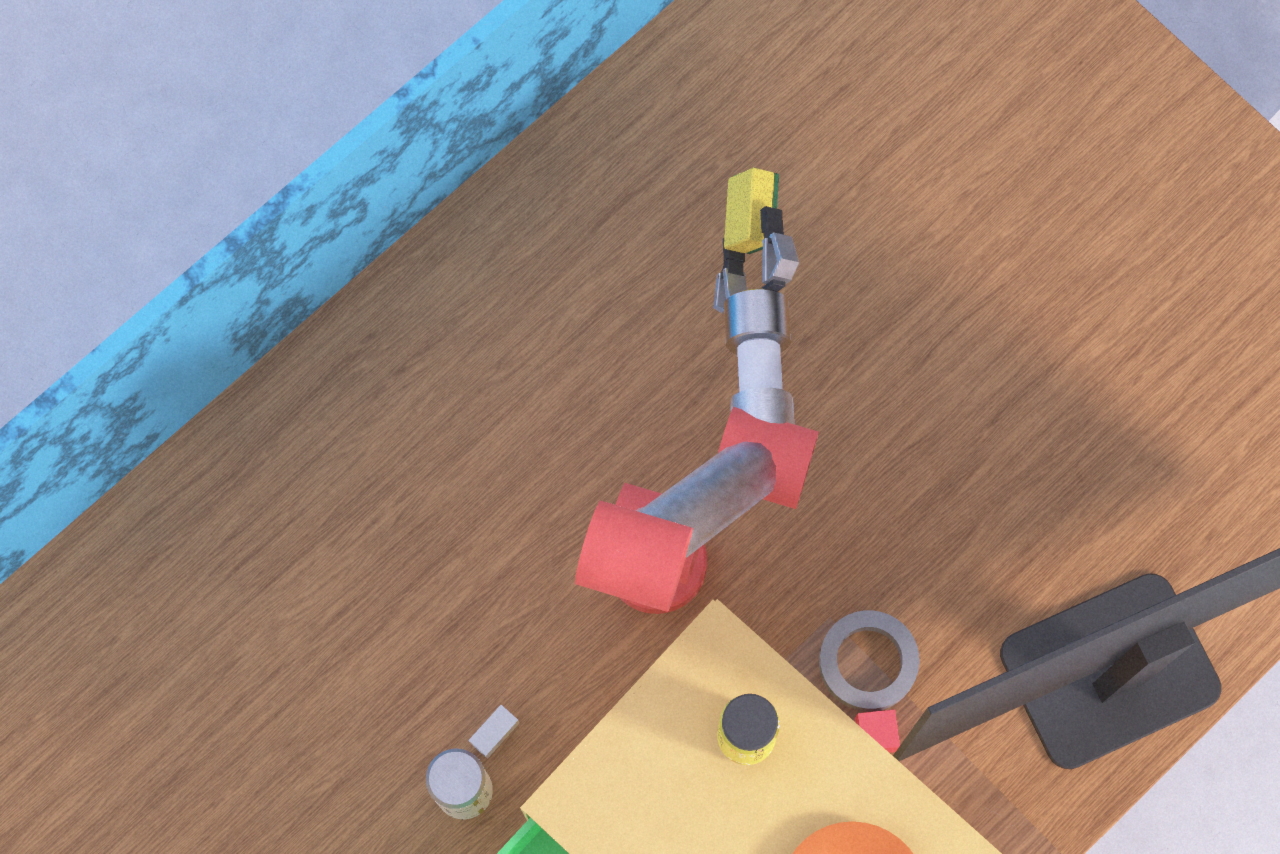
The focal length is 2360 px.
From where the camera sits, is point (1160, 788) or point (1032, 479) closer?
point (1032, 479)

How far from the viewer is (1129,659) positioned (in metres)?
2.528

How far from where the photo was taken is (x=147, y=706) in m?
2.744

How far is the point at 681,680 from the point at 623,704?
6.7 centimetres

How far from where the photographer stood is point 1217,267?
2.873 metres

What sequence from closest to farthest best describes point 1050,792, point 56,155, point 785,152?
point 1050,792 < point 785,152 < point 56,155

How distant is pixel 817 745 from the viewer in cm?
248.0

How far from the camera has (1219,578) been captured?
89.55 inches

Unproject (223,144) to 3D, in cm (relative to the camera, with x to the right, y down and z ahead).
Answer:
(-64.7, -43.9, 366.5)

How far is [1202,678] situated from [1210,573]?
5.03 inches

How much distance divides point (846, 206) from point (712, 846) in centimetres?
85.5

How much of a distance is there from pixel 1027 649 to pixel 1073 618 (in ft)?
0.217

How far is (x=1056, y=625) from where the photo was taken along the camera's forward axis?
2.748 metres

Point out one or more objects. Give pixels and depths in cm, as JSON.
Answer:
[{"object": "sponge", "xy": [748, 208], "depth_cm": 267.9}]

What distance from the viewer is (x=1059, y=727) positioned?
8.914 ft

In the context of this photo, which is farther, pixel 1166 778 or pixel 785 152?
pixel 1166 778

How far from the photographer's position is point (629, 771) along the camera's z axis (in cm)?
247.5

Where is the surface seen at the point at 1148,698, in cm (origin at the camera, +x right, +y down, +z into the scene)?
(58.7, 31.4, 272.5)
